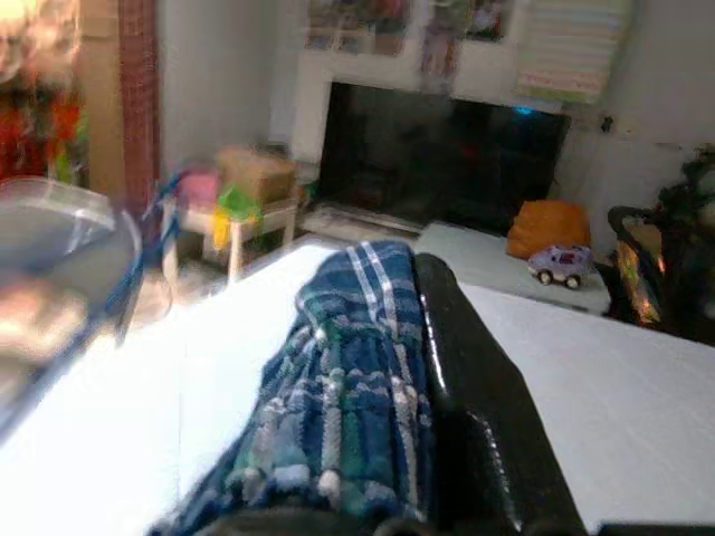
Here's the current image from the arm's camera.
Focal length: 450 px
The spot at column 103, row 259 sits 860 mm from the camera.
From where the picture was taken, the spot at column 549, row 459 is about 62 mm away.
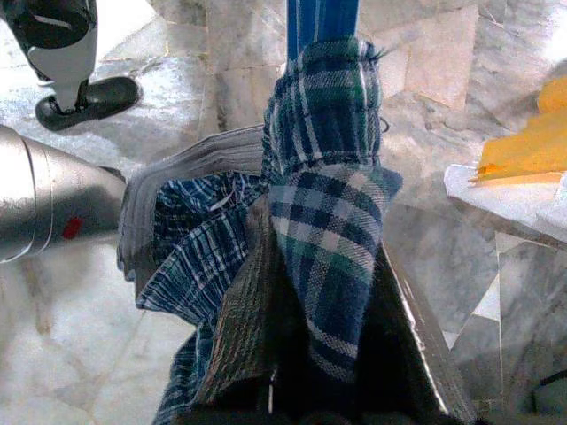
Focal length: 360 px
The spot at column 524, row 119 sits 1054 mm from the camera.
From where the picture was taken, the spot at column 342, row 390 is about 56 mm away.
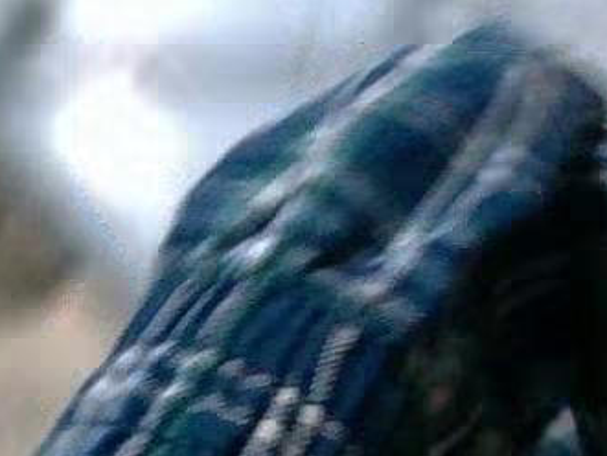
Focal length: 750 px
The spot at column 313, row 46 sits 239 mm from the camera.
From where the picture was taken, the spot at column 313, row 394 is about 67 mm away.
